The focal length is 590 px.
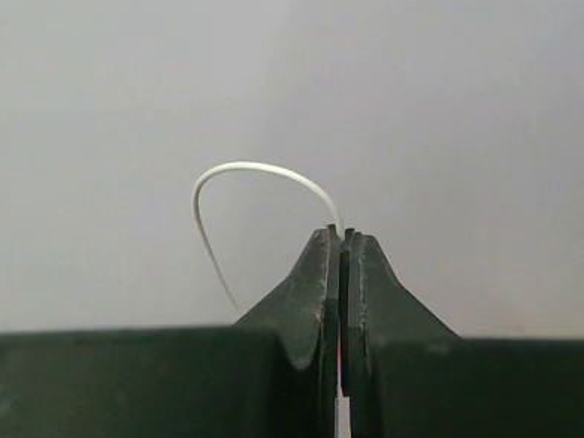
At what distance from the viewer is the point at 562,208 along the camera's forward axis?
0.450 metres

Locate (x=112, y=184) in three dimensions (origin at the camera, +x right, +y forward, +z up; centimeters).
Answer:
(-11.9, 40.8, 2.4)

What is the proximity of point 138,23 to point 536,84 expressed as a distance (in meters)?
0.270

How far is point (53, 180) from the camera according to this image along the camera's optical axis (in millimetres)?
403

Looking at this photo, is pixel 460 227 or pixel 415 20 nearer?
pixel 415 20

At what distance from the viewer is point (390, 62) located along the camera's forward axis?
379mm

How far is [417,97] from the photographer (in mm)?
393

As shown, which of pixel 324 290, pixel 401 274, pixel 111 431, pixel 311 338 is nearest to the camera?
pixel 111 431

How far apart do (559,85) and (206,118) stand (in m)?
0.249

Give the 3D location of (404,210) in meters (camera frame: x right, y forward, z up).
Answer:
(0.085, 0.437, 0.007)

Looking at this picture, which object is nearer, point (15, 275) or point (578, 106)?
point (578, 106)

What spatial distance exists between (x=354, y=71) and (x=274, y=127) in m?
0.066

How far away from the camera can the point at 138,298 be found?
0.456 metres

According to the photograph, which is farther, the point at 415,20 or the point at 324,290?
the point at 415,20

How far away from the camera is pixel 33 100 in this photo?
0.375 meters

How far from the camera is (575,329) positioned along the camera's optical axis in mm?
517

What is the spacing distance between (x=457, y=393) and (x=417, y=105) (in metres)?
0.382

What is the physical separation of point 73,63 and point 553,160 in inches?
13.43

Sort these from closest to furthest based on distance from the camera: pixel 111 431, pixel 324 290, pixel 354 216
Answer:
1. pixel 111 431
2. pixel 324 290
3. pixel 354 216

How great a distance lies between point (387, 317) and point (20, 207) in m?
0.376

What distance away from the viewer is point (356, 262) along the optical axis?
119mm

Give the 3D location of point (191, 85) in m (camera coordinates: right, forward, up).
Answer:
(-0.063, 0.377, 0.085)

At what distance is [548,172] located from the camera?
432mm
